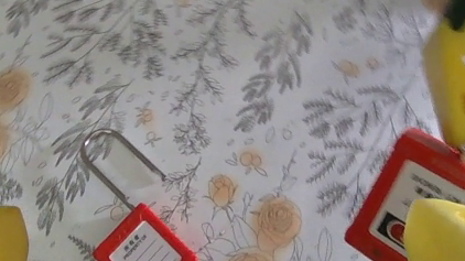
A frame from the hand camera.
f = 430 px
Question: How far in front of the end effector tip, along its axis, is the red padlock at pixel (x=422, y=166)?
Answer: 3.9 centimetres along the approach axis.

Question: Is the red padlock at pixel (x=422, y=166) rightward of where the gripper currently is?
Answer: Yep

